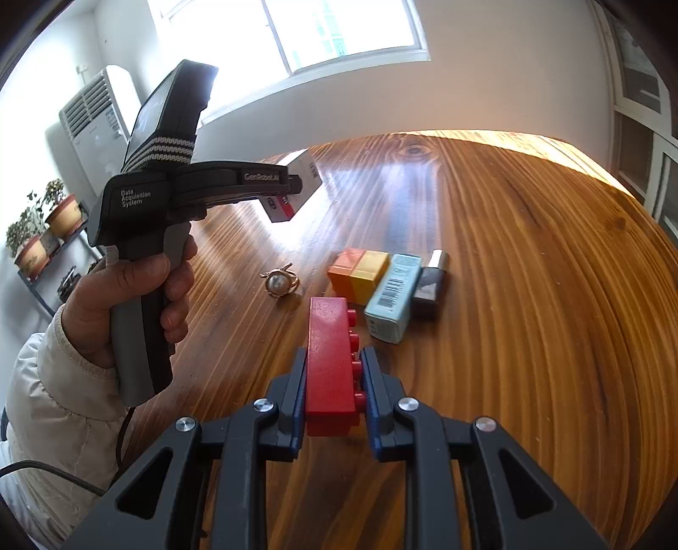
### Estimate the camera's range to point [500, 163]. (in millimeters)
334

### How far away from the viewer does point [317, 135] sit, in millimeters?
1118

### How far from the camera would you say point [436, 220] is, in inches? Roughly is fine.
10

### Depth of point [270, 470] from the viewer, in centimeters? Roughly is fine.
13

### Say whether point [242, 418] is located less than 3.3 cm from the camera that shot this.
no

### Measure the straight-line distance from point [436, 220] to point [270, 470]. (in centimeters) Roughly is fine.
27

